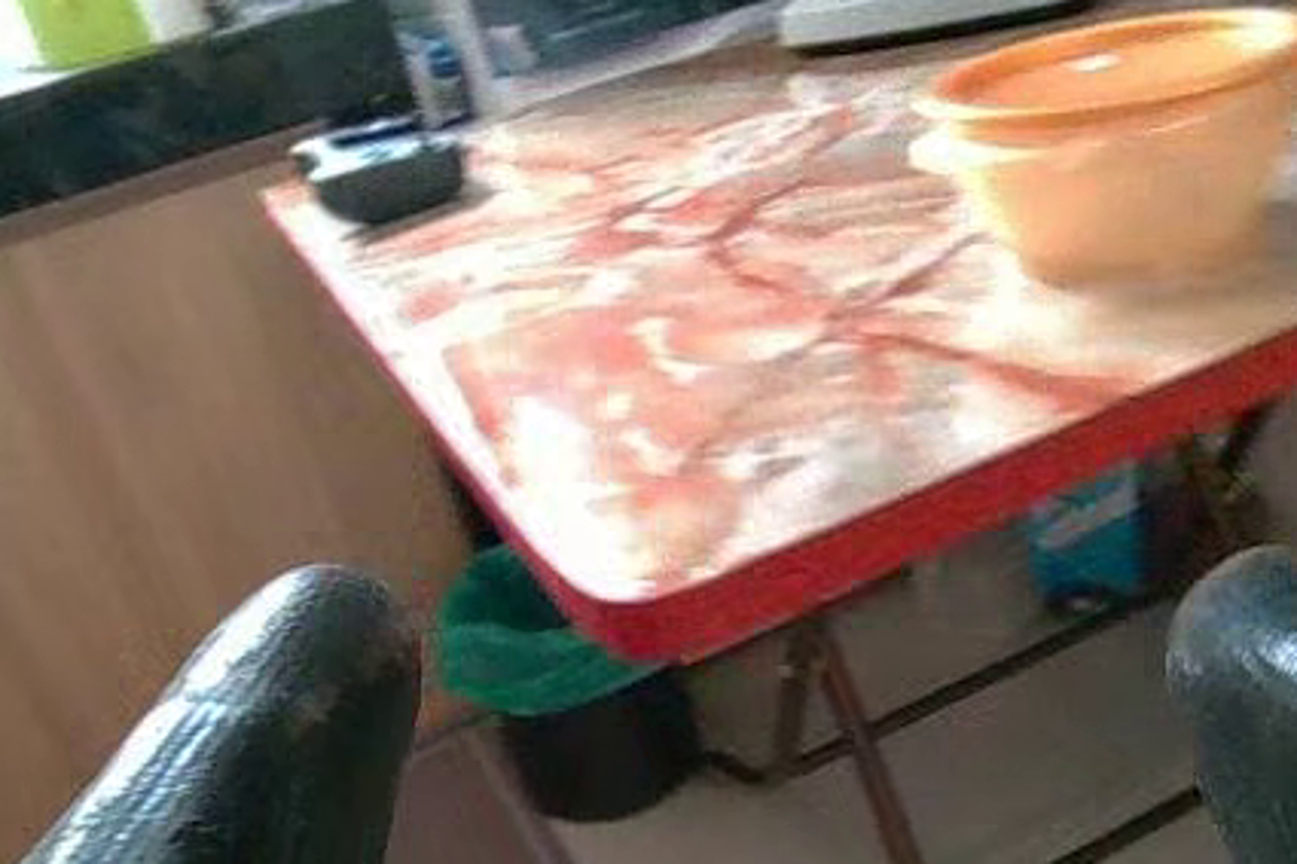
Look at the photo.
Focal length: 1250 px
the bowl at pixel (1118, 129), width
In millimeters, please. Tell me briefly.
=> Best guess: 111 millimeters.
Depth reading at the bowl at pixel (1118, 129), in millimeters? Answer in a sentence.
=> It's 352 millimeters away.
